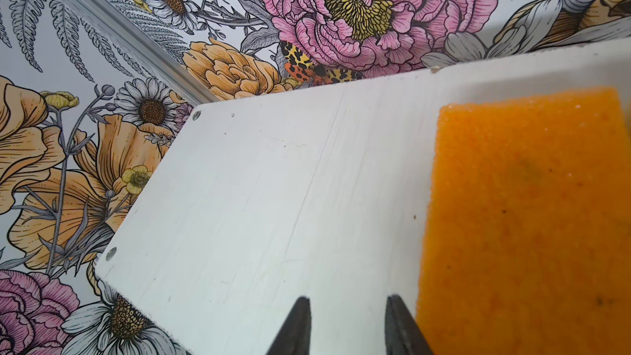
Prompt: If this photo were flipped top-to-bottom, on which side of centre would the orange sponge at column 531, row 214 be: right or left?
Response: Right.

Prompt: Which side should I shove the orange sponge at column 531, row 214 from, right or left, so it slides out of the frame across the more distant side edge?
Response: Right.

